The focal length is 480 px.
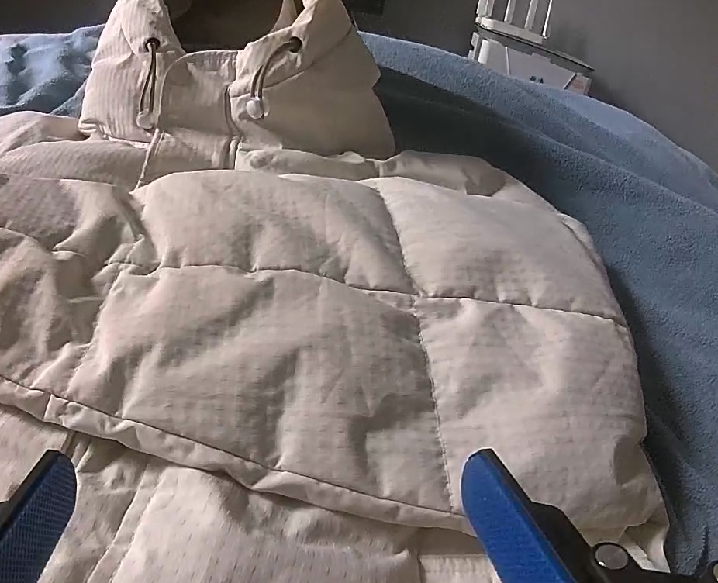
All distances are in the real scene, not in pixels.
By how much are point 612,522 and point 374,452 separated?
109 millimetres

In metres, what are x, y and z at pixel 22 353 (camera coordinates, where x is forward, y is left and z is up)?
(0.160, 0.137, -0.024)

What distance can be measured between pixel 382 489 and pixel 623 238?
11.96 inches

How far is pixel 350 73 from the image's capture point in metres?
0.324

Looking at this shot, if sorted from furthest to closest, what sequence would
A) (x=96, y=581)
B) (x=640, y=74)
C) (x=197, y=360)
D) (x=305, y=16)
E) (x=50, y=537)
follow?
(x=640, y=74) → (x=305, y=16) → (x=197, y=360) → (x=96, y=581) → (x=50, y=537)

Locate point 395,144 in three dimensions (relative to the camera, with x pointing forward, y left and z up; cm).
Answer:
(37.2, -3.2, 11.7)

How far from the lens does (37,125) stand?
317 mm

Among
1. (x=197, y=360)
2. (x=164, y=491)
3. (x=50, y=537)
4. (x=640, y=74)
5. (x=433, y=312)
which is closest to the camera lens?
(x=50, y=537)

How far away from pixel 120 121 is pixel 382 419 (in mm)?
312

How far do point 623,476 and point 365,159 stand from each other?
25.6 centimetres

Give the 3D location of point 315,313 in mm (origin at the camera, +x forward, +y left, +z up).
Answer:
(196, 18, -9)

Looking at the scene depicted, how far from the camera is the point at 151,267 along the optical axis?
0.699ft

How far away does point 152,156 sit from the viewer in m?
0.307

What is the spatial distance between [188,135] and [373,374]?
0.244 meters

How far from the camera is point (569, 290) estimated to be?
234 mm

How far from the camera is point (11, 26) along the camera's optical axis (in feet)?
4.469

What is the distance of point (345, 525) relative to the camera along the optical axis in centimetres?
15.1

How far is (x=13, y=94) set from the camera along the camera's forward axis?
0.392 metres

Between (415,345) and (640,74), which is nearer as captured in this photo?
(415,345)

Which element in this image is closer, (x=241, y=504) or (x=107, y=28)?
(x=241, y=504)

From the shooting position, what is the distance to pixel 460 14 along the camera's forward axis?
1355 millimetres

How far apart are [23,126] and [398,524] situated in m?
0.401

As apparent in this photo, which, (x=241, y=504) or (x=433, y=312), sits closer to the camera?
(x=241, y=504)
